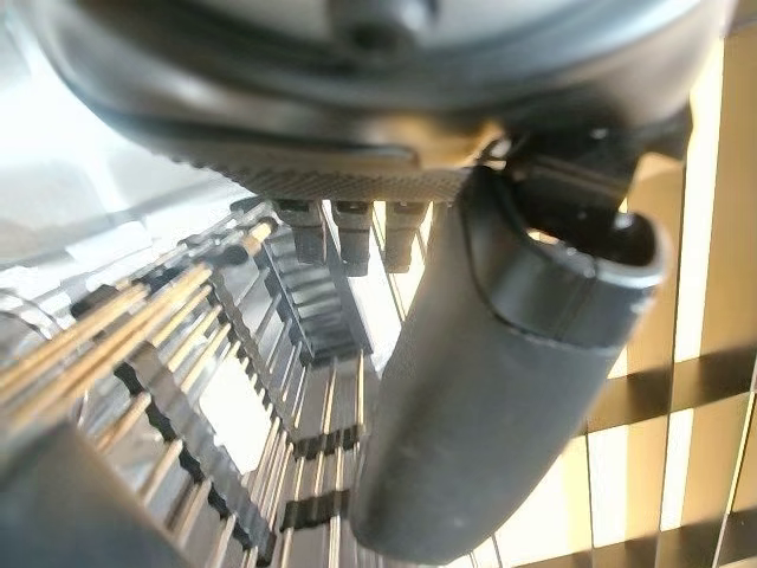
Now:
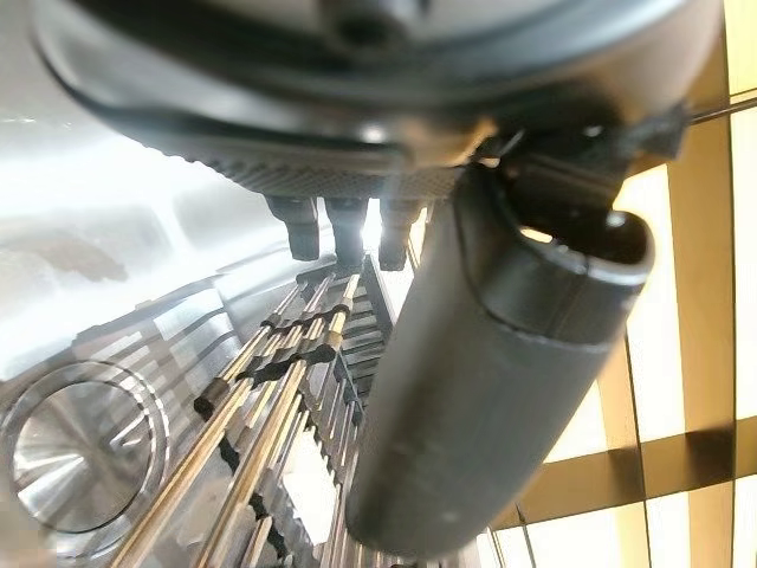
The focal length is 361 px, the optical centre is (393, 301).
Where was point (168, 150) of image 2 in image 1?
on the gripper
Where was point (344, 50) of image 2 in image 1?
on the gripper
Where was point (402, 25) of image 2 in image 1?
moved
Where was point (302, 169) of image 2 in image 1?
on the gripper
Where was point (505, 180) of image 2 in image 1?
on the gripper
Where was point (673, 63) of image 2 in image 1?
on the gripper
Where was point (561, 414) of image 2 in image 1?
on the gripper
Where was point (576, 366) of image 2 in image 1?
on the gripper
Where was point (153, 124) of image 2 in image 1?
on the gripper
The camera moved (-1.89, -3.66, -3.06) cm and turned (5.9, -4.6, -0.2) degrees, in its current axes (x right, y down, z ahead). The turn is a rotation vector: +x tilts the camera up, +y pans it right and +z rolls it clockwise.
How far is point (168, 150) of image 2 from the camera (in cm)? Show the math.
Same point in image 1: it moves with the camera, so can't triangulate
Depth by eye ≈ 6.0 cm
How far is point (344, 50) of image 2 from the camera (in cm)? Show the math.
Same point in image 1: it moves with the camera, so can't triangulate
Depth by eye ≈ 4.4 cm
